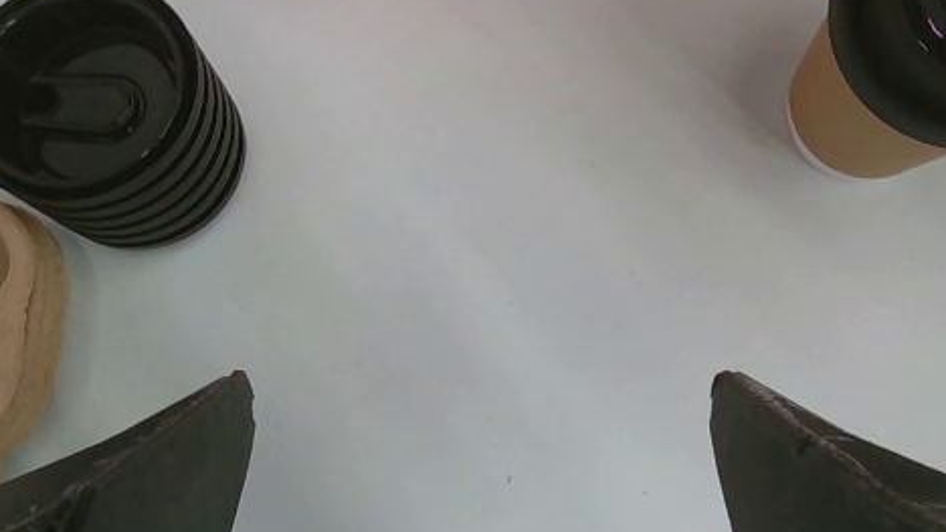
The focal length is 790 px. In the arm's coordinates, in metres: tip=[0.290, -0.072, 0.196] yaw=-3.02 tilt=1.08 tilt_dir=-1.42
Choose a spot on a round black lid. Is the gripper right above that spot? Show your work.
Round black lid: at (73, 83)
Where the gripper would land: (510, 434)
Error right in the image ~ -0.163 m
Error up in the image ~ 0.132 m
Image right, in the arm's axes = (cos(yaw), sin(yaw)) = (cos(-3.02), sin(-3.02)) = (-0.993, -0.121)
Image up, in the arm's axes = (-sin(yaw), cos(yaw)) = (0.121, -0.993)
Move = error right * image right + error up * image up = -0.163 * (-0.993, -0.121) + 0.132 * (0.121, -0.993) = (0.178, -0.111) m
New position = tip + move = (0.290, -0.072) + (0.178, -0.111) = (0.468, -0.183) m
Length of the move = sqrt(0.178**2 + (-0.111)**2) = 0.210 m
Lined up (within 0.02 m)? 0.210 >= 0.02, so no
